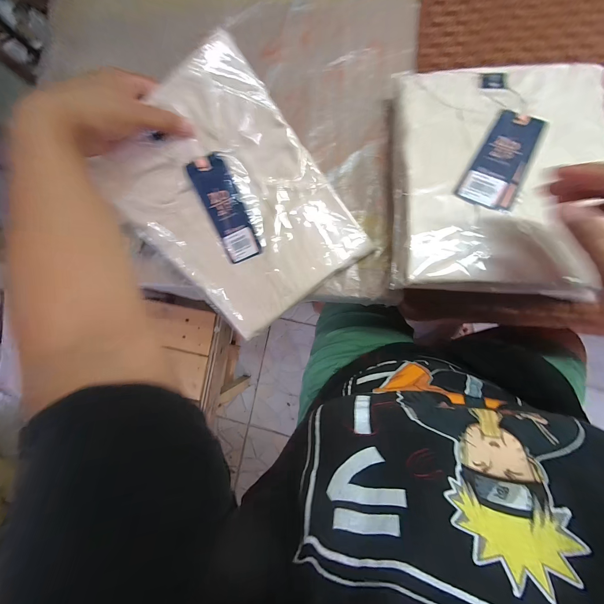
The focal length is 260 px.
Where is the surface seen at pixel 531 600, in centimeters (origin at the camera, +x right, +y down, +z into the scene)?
(10.8, 14.0, 12.3)

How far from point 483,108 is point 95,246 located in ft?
1.328

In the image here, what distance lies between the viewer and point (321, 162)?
35.1cm

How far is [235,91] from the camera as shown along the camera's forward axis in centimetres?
26.7

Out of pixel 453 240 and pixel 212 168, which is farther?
pixel 212 168

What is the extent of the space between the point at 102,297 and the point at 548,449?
0.336 meters

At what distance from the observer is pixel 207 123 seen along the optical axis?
273 millimetres

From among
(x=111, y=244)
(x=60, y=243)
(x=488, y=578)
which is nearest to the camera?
(x=488, y=578)

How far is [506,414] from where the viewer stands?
0.191 metres

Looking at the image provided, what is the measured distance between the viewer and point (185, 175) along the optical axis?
0.294m

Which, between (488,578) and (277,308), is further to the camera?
(277,308)

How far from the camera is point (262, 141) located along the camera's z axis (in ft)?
0.966

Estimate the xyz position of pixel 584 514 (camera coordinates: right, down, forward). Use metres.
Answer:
(0.152, 0.114, 0.141)

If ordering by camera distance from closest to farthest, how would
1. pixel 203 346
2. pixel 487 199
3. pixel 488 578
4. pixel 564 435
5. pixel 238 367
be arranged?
pixel 488 578
pixel 564 435
pixel 487 199
pixel 203 346
pixel 238 367

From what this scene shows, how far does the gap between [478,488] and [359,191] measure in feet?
1.033

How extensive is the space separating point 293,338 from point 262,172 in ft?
2.547

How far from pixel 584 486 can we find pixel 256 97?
400 millimetres

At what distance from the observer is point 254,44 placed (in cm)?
36.8

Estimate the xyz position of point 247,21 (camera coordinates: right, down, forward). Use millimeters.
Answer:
(-77, -394, 369)

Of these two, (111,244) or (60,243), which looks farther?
(111,244)

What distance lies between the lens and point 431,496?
15.0cm

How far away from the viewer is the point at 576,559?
0.131 meters

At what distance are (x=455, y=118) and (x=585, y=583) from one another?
37.0cm
